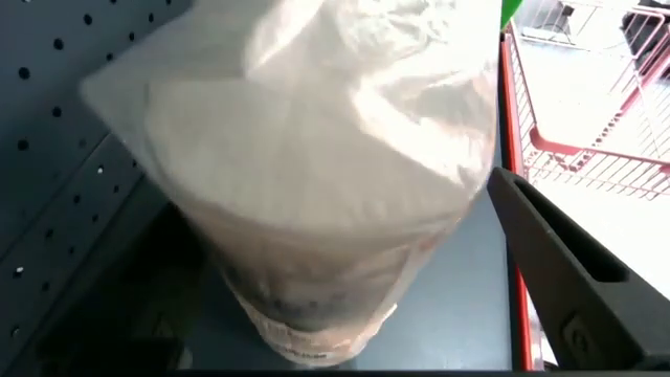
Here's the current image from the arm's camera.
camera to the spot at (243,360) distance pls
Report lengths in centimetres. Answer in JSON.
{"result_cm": 21.0}

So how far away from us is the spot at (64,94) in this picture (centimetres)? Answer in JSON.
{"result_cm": 20.1}

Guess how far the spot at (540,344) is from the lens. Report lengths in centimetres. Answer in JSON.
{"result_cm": 22.1}

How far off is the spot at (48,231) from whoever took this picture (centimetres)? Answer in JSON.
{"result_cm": 21.1}

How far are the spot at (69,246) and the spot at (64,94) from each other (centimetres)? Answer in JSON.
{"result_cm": 9.9}

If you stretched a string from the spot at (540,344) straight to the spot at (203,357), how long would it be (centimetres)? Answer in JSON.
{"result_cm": 21.9}

